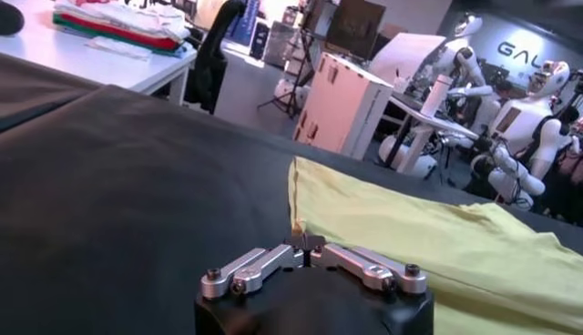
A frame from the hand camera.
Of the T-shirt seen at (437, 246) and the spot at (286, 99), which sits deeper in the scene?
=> spot at (286, 99)
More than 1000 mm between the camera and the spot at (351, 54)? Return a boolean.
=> True
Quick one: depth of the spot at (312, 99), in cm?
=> 173
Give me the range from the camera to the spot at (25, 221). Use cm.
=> 23
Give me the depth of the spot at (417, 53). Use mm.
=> 2360
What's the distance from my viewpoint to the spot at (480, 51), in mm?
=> 7057
